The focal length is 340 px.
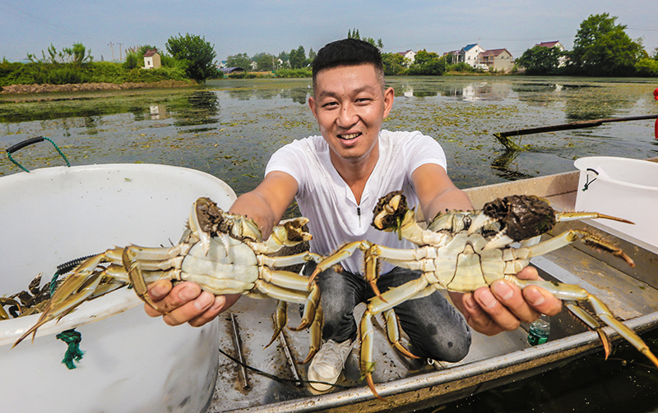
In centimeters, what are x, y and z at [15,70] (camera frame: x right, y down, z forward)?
(-3488, -1518, 3791)

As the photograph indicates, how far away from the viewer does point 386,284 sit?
3182 mm

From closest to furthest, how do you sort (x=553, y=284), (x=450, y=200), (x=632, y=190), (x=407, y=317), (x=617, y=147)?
(x=553, y=284)
(x=450, y=200)
(x=407, y=317)
(x=632, y=190)
(x=617, y=147)

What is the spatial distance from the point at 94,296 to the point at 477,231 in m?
2.27

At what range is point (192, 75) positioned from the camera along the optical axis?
5869cm

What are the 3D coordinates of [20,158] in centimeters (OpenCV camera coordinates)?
(-1044, -164, 1155)

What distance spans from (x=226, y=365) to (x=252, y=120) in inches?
652

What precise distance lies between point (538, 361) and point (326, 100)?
8.95ft

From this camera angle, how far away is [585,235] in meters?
1.79

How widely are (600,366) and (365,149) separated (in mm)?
3441

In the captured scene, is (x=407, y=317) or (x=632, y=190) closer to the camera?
(x=407, y=317)

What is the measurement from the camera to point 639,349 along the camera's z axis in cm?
180

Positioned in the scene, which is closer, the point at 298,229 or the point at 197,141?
the point at 298,229

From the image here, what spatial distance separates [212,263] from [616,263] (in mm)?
5240

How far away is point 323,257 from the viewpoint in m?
2.08

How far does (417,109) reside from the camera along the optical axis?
71.0 ft

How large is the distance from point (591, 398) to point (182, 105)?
2758 centimetres

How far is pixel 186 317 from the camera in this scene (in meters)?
1.81

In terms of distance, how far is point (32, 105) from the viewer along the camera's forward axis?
2512 centimetres

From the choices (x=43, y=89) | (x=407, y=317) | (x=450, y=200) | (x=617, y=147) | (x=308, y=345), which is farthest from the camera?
(x=43, y=89)

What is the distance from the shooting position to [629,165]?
16.9 ft

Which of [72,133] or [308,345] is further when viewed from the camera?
[72,133]

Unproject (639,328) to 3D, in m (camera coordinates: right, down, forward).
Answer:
(2.56, 1.00, 2.81)
